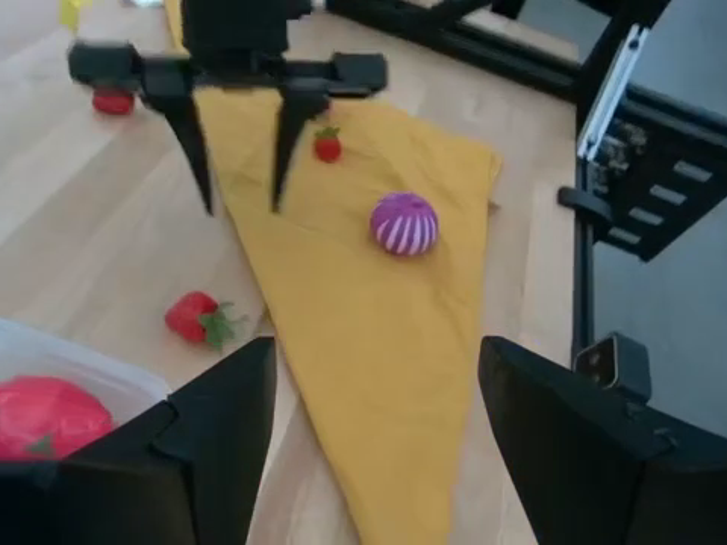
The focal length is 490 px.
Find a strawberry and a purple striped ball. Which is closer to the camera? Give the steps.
Strawberry: pixel (194, 318), depth ~ 30.7 cm
Purple striped ball: pixel (403, 224), depth ~ 37.9 cm
Compare the depths: 30.7 < 37.9
Closer: strawberry
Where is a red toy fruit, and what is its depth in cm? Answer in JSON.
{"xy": [37, 417], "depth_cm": 23.3}
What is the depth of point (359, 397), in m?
0.319
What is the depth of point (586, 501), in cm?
7.0
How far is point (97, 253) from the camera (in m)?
0.350
